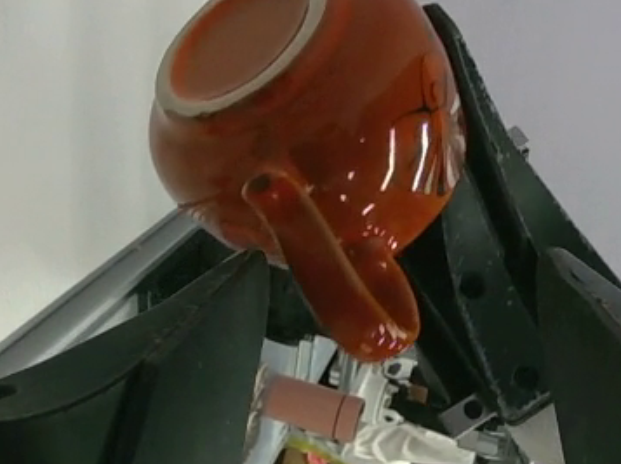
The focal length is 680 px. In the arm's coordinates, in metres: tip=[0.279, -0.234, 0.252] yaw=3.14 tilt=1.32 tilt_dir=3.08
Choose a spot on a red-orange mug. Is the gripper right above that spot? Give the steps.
Red-orange mug: at (307, 120)
Going straight down, the gripper lands at: (344, 250)
Error right in the image ≈ 0.018 m (measured in the arm's xy plane; from this camera angle, the point appears left of the landing spot)
Error up in the image ≈ 0.020 m
Image right, in the arm's axes = (cos(yaw), sin(yaw)) = (cos(3.14), sin(3.14)) = (-1.000, 0.002)
Image up, in the arm's axes = (-sin(yaw), cos(yaw)) = (-0.002, -1.000)
Move = error right · image right + error up · image up = 0.018 · (-1.000, 0.002) + 0.020 · (-0.002, -1.000) = (-0.018, -0.020) m
Target = tip + move = (0.279, -0.234) + (-0.018, -0.020) = (0.261, -0.254) m
Distance to move = √((-0.018)² + (-0.020)²) = 0.027 m
Lined up (within 0.02 m)? 0.027 ≥ 0.02, so no
